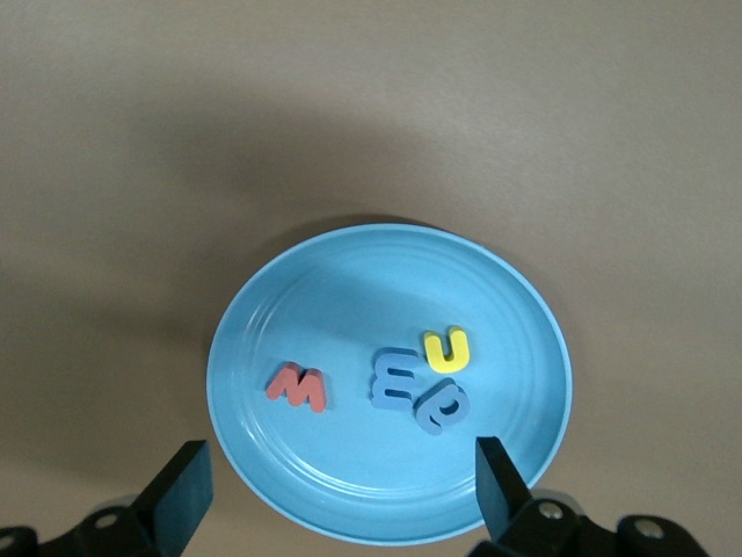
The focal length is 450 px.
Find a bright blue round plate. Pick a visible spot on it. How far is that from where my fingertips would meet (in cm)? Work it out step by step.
Where the fingertips would meet: pixel (344, 443), depth: about 16.4 cm
Bright blue round plate: pixel (351, 470), depth: about 27.5 cm
Forward = object depth - fingertip depth = 27.5 - 16.4 = 11.1 cm
Right of the fingertips: about -0.3 cm
Down from the fingertips: about 5.7 cm
Distance = sqrt(forward^2 + right^2 + down^2) = sqrt(11.1^2 + (-0.3)^2 + 5.7^2) = 12.5 cm
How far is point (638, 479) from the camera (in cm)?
27.9
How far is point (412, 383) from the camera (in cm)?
25.5
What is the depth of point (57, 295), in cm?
25.7
